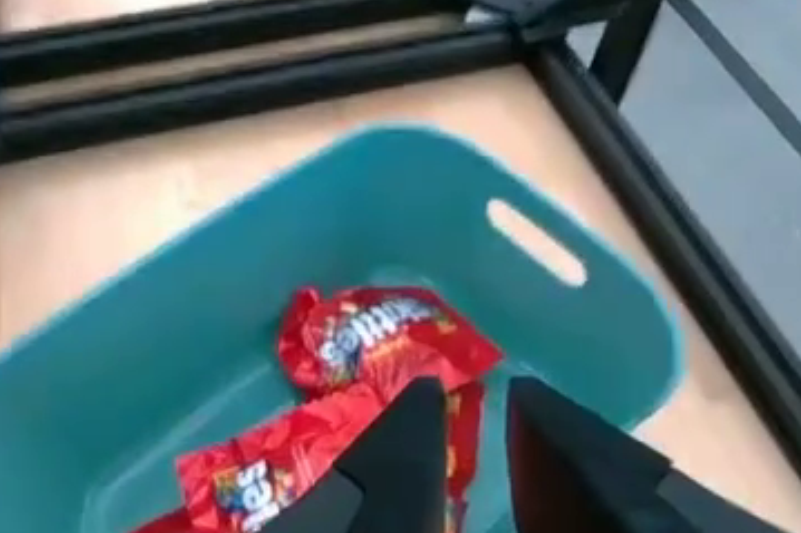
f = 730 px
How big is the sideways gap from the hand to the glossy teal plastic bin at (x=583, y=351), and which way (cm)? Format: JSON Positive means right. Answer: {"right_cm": 5.5}
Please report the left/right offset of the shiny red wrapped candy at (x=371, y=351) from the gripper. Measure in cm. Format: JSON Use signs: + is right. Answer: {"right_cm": -2.5}
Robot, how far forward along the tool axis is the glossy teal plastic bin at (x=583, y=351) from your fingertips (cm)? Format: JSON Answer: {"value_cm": 15.0}
